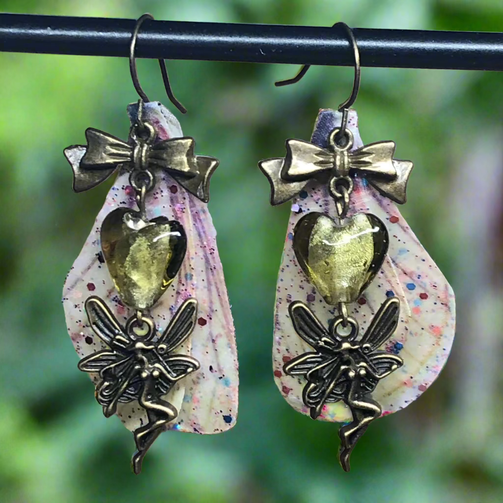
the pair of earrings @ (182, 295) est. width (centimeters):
6
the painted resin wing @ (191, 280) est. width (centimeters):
3
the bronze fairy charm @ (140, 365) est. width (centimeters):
2
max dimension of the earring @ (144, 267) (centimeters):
7
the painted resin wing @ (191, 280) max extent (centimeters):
6
